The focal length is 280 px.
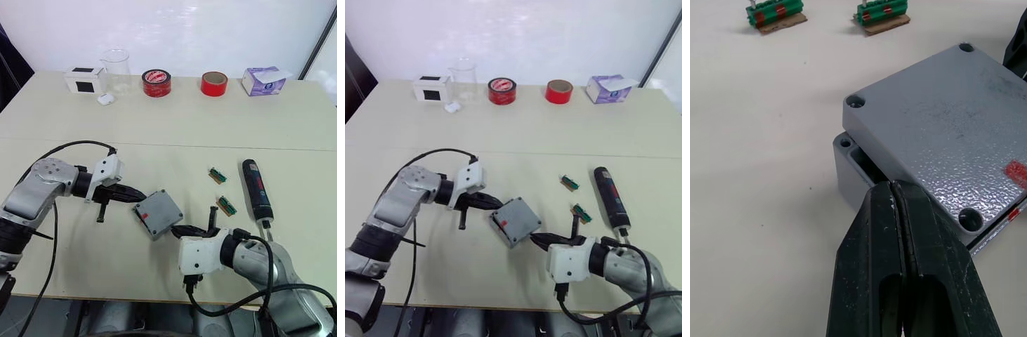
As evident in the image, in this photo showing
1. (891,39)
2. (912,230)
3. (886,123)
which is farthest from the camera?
(891,39)

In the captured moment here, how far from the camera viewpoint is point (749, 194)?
14.4 cm

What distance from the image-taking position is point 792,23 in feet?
0.76

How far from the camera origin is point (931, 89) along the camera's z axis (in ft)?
0.38

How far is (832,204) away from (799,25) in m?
0.17

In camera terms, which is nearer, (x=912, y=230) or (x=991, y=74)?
(x=912, y=230)

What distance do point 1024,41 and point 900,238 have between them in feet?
0.43

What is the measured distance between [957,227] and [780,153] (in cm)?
10.9

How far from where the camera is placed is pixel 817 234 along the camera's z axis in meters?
0.13

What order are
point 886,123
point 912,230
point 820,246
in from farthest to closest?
1. point 820,246
2. point 886,123
3. point 912,230

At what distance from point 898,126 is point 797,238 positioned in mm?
72

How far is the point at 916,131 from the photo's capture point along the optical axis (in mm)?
102

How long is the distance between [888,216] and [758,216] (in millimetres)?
87

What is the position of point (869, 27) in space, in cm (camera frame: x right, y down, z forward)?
(0.9, -11.8, 23.0)

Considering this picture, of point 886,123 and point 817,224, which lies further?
point 817,224

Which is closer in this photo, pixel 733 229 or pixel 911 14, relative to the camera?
pixel 733 229

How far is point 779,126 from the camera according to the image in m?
0.17

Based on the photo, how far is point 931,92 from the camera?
0.370ft

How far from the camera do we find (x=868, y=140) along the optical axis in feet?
0.34

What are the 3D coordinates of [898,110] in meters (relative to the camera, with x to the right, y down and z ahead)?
(0.016, -0.023, 0.107)

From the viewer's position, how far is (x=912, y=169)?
0.309ft

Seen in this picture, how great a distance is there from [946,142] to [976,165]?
14 mm

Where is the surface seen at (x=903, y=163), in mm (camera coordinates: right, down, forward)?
(16, -2, 95)
